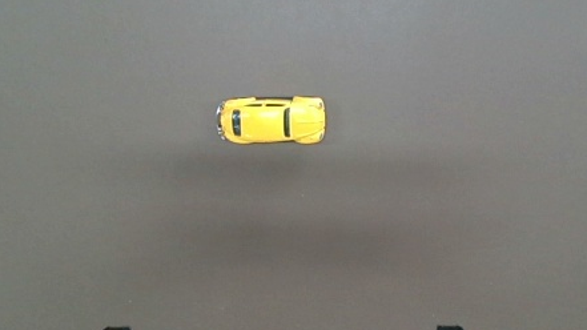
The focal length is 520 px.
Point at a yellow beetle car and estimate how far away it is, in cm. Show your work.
Position in the image: (248, 121)
Endpoints: (217, 120), (325, 120)
Span in pixels = 325 − 217 = 108 px
True span ≈ 10.8 cm
Distance = focal length × true span / span in pixels = 520 × 10.8 / 108 = 52.0 cm
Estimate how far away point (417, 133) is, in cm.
54.1
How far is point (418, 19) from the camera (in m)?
0.520
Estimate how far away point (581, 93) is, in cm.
53.2
